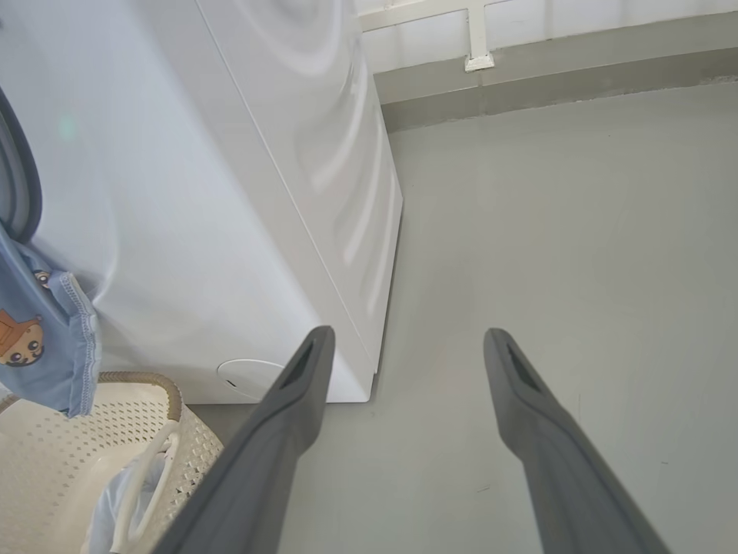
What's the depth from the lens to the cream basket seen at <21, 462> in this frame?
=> 46.0 centimetres.
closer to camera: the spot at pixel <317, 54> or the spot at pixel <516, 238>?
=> The spot at pixel <317, 54>.
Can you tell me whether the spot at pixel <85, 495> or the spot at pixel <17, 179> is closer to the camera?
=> The spot at pixel <17, 179>.
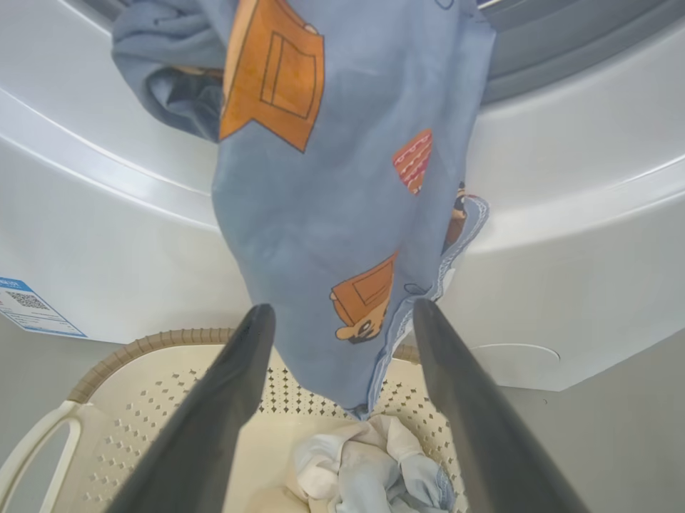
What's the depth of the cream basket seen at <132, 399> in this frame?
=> 26.1 centimetres.
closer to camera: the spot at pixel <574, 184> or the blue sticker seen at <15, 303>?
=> The spot at pixel <574, 184>.
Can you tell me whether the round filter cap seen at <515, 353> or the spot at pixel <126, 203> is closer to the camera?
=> The spot at pixel <126, 203>.
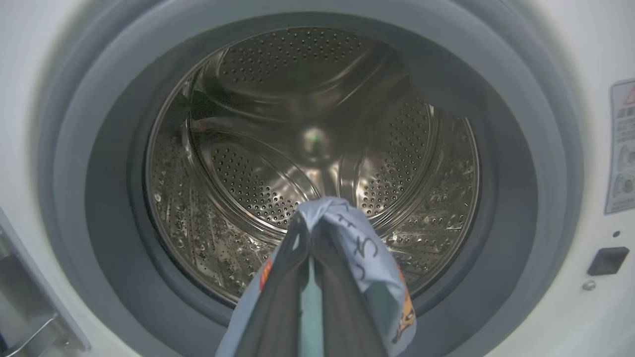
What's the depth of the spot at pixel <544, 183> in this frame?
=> 12.0 centimetres.
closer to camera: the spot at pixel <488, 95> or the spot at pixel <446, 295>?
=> The spot at pixel <488, 95>.
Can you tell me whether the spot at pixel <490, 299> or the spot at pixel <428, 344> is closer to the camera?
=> The spot at pixel <490, 299>.
